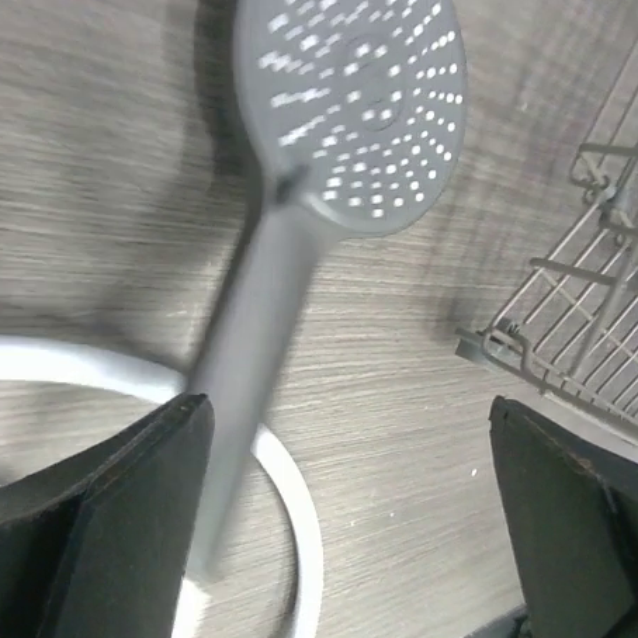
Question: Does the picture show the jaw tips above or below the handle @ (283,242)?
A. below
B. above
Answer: A

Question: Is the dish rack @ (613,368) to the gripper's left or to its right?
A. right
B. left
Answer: A

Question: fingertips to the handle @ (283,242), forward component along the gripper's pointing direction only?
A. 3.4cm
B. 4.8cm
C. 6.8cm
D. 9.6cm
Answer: C

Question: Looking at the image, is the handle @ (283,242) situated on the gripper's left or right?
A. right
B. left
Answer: B

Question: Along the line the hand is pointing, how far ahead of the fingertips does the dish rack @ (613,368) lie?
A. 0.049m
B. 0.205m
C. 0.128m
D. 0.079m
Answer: B

